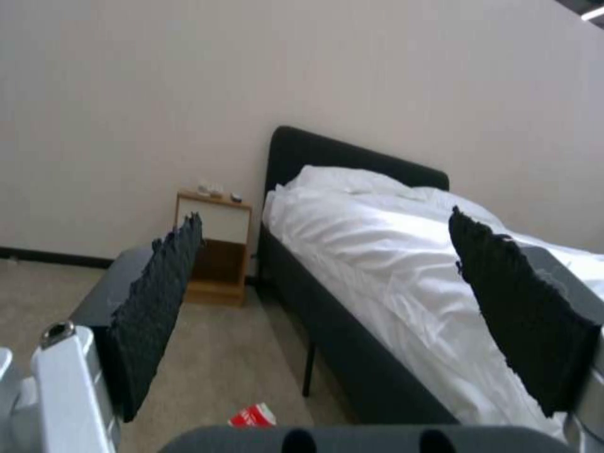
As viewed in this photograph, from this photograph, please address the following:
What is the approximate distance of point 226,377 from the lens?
1.146 meters

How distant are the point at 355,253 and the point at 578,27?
127.45 inches

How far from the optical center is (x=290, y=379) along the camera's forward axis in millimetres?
1215

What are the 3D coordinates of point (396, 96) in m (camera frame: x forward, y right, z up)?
(2.254, 0.682, 0.726)

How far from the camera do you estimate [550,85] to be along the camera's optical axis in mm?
2720

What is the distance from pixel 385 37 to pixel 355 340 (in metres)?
1.860

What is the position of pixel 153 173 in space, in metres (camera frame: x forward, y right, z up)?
(1.810, -0.888, 0.240)

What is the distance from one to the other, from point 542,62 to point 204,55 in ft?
9.169

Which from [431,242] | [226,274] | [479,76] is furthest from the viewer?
[479,76]

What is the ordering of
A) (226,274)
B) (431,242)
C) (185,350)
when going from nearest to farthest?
(431,242) → (185,350) → (226,274)

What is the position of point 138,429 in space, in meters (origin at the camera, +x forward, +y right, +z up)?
(0.850, -0.458, -0.420)

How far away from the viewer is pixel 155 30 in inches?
67.48

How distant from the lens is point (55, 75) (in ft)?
5.252

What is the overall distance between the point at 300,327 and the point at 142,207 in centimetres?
107.2

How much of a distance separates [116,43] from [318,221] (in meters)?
1.421

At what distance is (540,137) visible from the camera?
2786 mm

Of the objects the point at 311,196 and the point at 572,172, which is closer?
the point at 311,196

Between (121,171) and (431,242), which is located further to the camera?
(121,171)

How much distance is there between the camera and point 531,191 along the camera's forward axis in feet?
9.377

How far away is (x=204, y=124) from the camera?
6.114 ft

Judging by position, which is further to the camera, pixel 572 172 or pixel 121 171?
pixel 572 172

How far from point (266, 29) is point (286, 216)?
1.009 m

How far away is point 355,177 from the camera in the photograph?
180.5 centimetres
